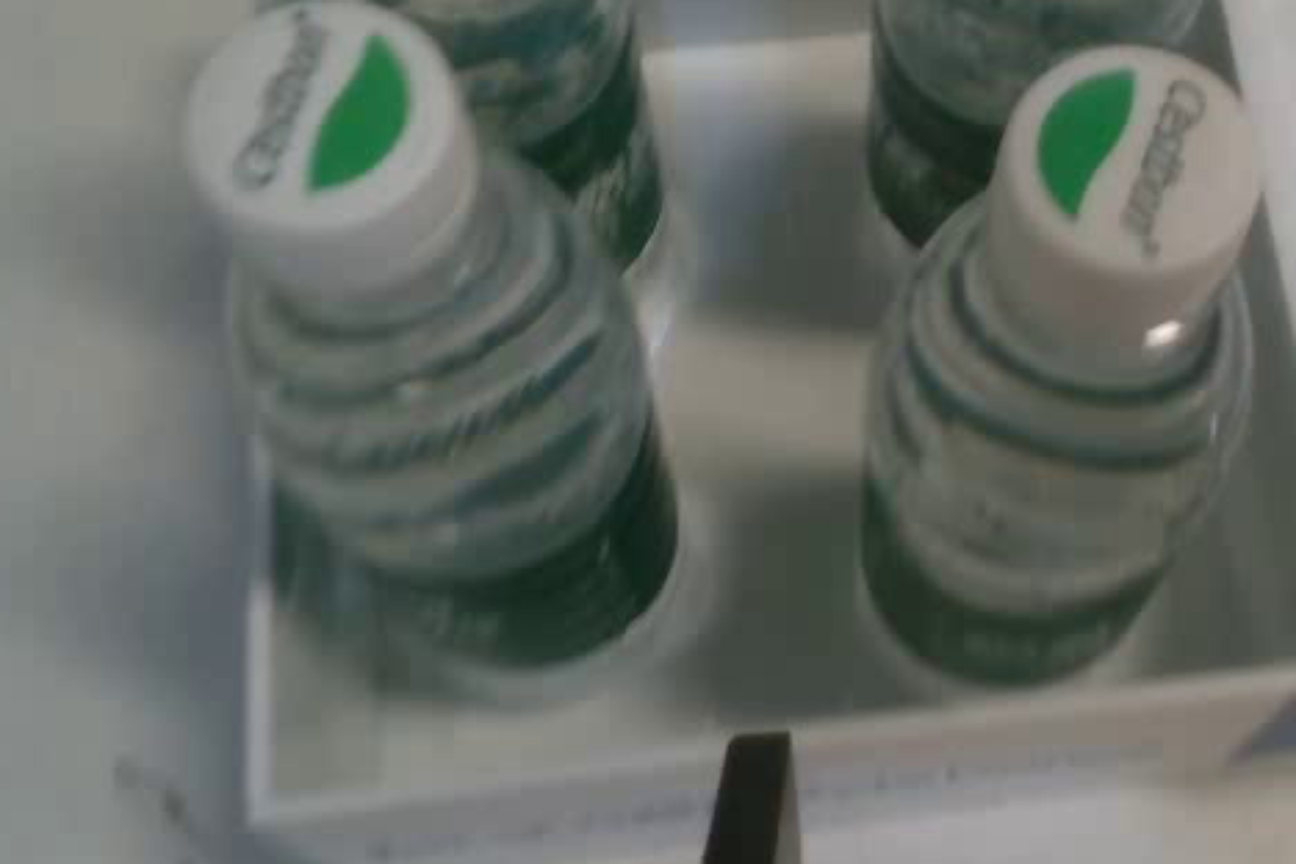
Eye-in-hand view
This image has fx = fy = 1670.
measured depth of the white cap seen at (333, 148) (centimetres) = 19.2
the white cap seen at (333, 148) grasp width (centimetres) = 3.1
